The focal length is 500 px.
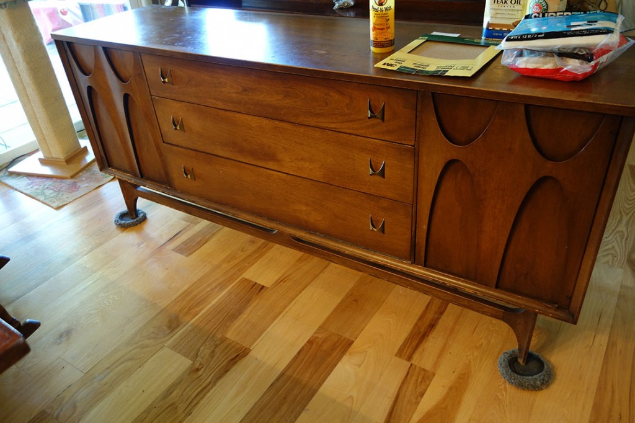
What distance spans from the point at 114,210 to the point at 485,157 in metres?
1.70

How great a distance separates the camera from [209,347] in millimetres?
1516

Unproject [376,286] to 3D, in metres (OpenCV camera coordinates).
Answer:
(0.20, 0.26, 1.69)

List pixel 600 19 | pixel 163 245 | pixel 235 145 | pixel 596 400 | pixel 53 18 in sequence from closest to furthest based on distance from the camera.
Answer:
pixel 600 19
pixel 596 400
pixel 235 145
pixel 163 245
pixel 53 18

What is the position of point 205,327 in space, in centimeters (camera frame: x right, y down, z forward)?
(-36, 37, 159)

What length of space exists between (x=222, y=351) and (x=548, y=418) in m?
0.90

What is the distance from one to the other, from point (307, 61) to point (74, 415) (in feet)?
3.68

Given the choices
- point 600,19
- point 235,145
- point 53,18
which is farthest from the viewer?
point 53,18

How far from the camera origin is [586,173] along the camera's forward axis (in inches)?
39.3

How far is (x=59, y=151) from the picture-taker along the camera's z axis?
8.30ft

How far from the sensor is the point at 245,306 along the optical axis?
1.66m

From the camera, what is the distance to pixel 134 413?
1.34 meters

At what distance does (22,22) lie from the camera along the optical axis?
2.22 metres

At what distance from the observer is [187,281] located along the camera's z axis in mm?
1781

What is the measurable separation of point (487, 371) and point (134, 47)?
139 cm

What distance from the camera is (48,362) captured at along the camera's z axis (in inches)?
58.9

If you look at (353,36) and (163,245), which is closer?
(353,36)

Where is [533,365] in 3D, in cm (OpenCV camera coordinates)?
(59, 42, 138)

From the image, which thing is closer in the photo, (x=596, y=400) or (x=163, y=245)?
(x=596, y=400)

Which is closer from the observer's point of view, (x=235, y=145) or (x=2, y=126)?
(x=235, y=145)

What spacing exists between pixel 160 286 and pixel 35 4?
2.00 m

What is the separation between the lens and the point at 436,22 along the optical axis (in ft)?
4.90

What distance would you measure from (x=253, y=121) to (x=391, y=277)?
599 millimetres
